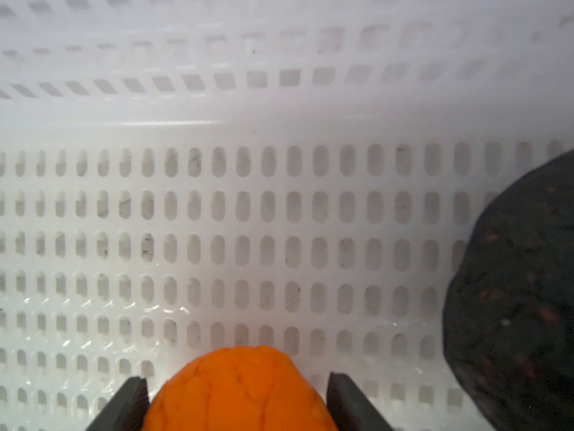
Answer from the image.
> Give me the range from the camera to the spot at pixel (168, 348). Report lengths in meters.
0.118 meters.
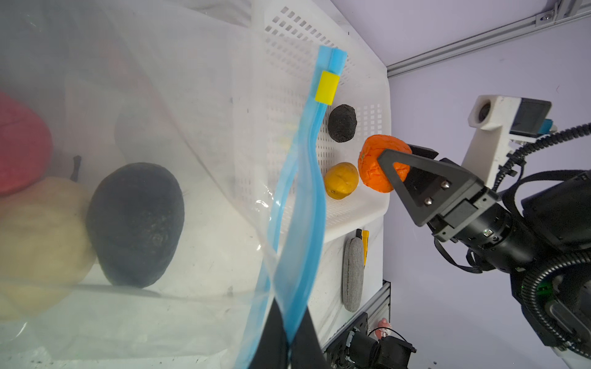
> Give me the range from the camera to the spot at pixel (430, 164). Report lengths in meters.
0.205 meters.
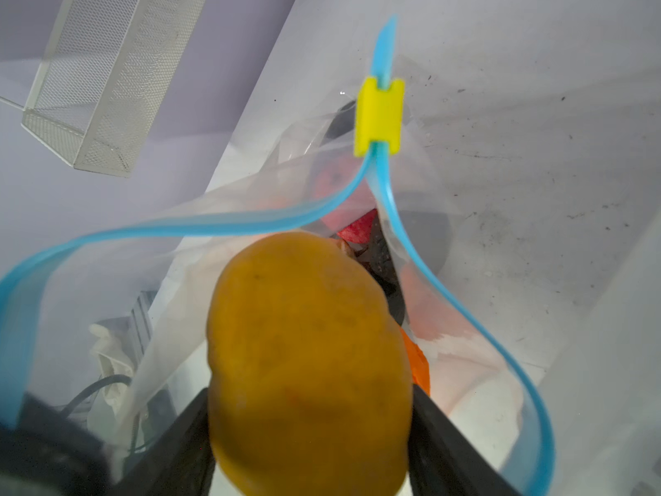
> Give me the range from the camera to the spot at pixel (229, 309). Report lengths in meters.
0.073 meters.
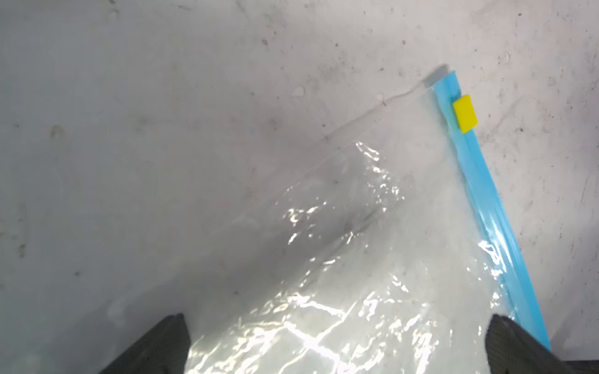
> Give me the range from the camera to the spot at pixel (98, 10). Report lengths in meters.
0.089 meters.
